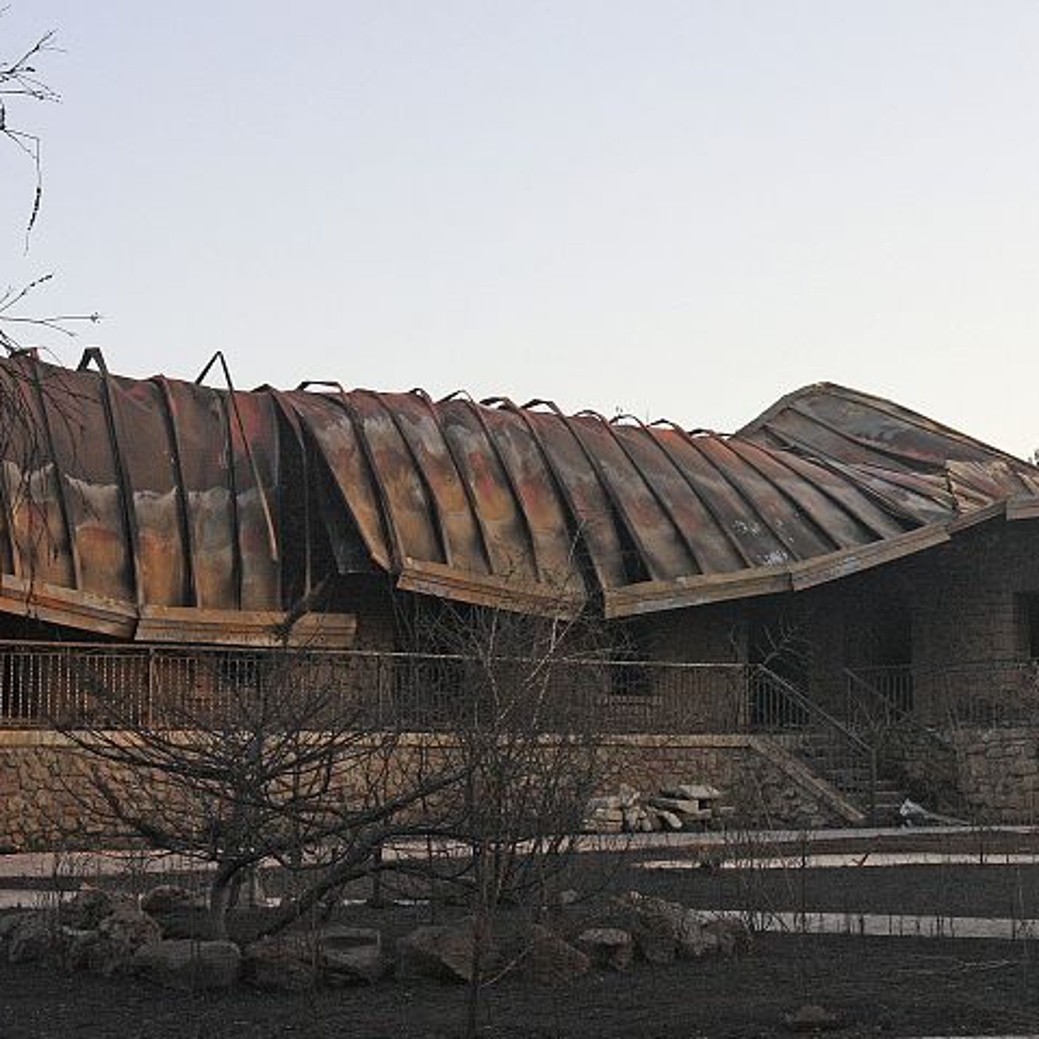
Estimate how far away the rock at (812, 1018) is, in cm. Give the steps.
Edges: (784, 1018), (840, 1018)
True size ≈ 22.6 cm
Size in the image = 840 - 784 = 56 px
Focal length ≈ 1980 px
Depth = focal length * true size / size in the image = 1980 * 22.6 / 56 = 799.1 cm
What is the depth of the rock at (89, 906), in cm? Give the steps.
Edges: (59, 909), (111, 909)
True size ≈ 27.5 cm
Size in the image = 111 - 59 = 52 px
Depth = focal length * true size / size in the image = 1980 * 27.5 / 52 = 1047.1 cm
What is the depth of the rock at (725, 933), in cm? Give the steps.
Edges: (698, 936), (753, 936)
True size ≈ 29.2 cm
Size in the image = 753 - 698 = 55 px
Depth = focal length * true size / size in the image = 1980 * 29.2 / 55 = 1051.2 cm
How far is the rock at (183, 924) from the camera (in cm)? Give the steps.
Edges: (154, 919), (207, 919)
True size ≈ 27.7 cm
Size in the image = 207 - 154 = 53 px
Depth = focal length * true size / size in the image = 1980 * 27.7 / 53 = 1034.8 cm
